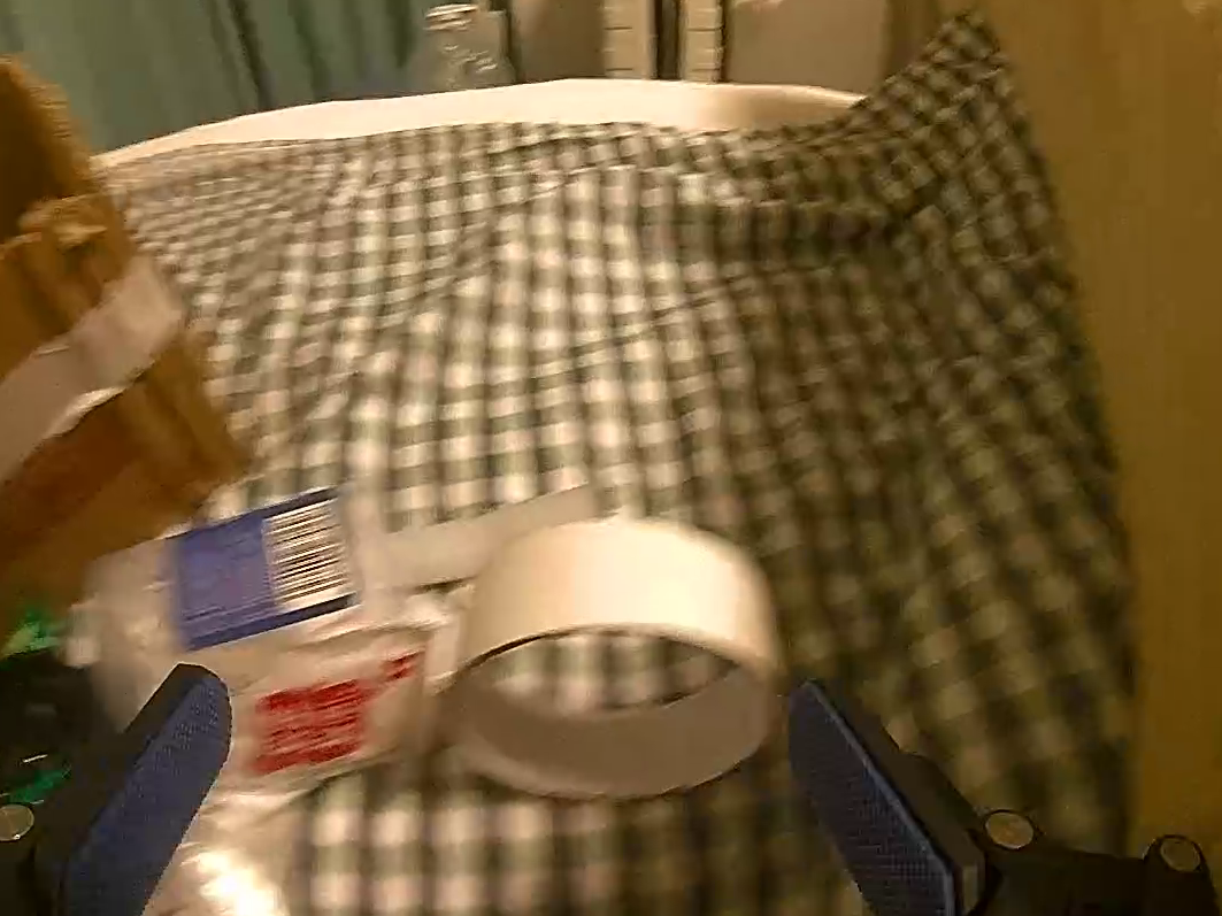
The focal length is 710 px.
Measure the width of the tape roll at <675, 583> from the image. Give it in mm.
67 mm or so.
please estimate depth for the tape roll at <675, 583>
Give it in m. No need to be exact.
I'd say 0.14 m.
